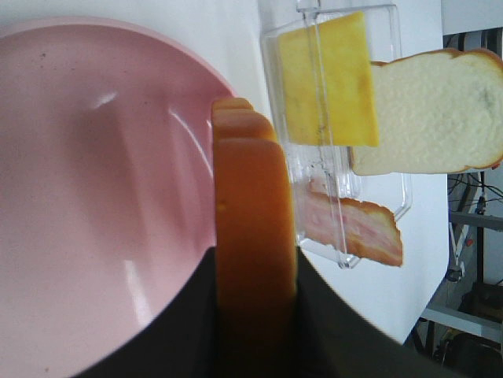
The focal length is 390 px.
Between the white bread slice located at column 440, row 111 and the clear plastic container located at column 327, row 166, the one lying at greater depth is the white bread slice.
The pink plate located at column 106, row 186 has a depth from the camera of 19.8 centimeters.
